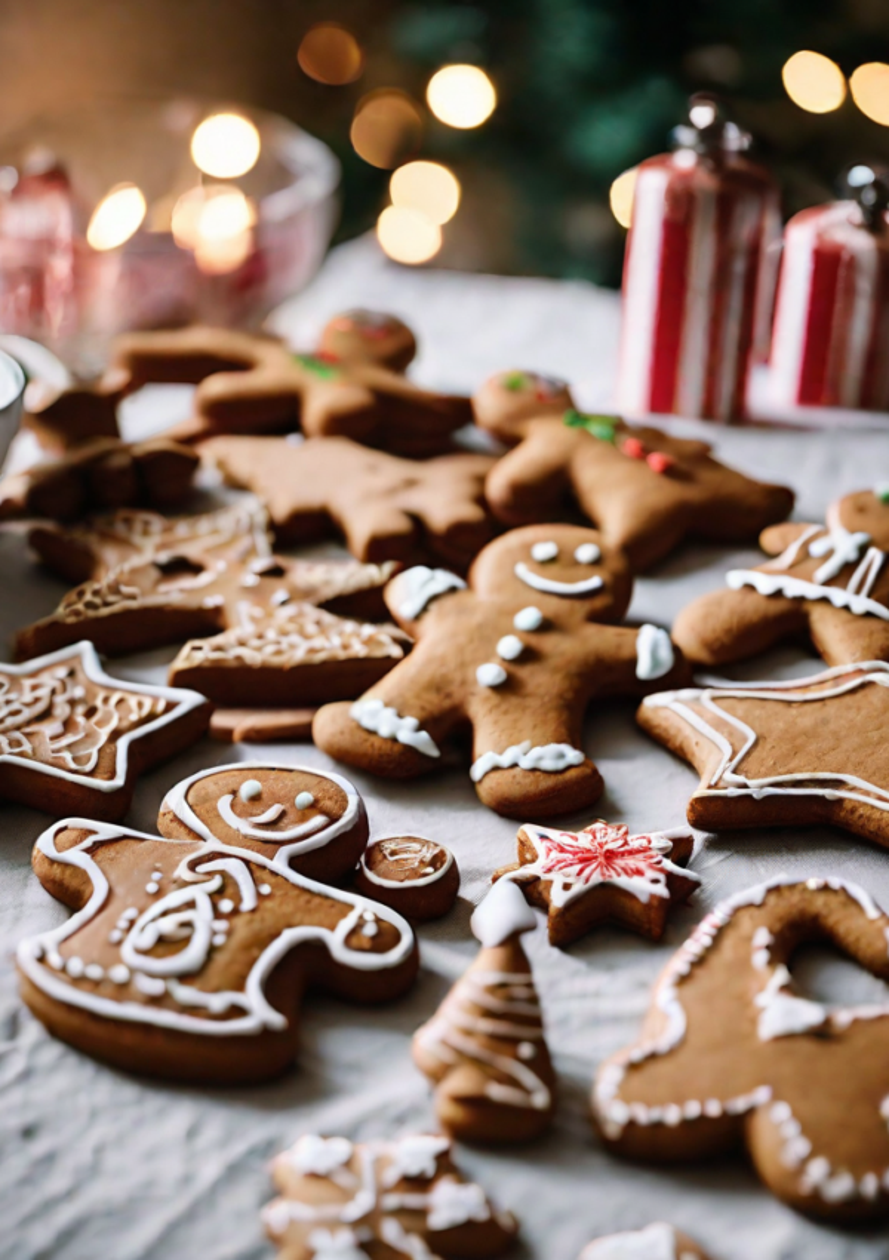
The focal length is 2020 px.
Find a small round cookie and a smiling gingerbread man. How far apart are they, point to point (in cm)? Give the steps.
Small round cookie: at (409, 876), depth ≈ 43.9 cm
Smiling gingerbread man: at (505, 670), depth ≈ 49.2 cm
Difference in the image plane ≈ 4.9 cm
Depth difference = 49.2 − 43.9 = 5.3 cm
Straight-line distance = √(difference in the image plane² + depth difference²) = √(4.9² + 5.3²) = 7.2 cm
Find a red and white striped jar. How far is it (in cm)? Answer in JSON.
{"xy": [697, 276], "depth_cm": 62.1}
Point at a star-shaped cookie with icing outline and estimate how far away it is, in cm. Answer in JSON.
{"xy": [602, 876], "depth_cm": 43.3}
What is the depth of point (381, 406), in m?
0.625
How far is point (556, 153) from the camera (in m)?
0.809
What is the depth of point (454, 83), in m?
0.832
